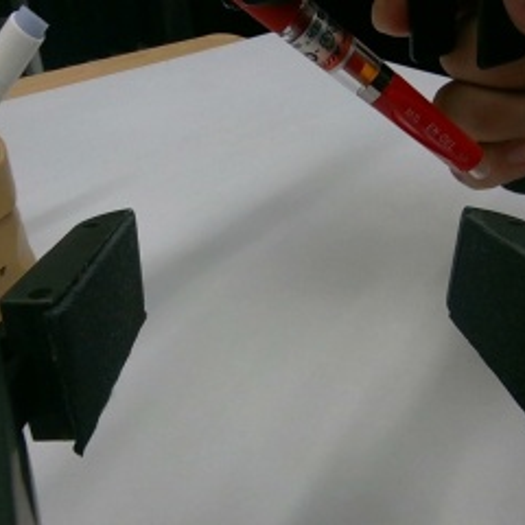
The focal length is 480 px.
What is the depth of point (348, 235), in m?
0.279
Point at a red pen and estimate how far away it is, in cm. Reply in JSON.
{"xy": [394, 92], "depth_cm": 13.6}
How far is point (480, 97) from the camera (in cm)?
16.5
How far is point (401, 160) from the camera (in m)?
0.358
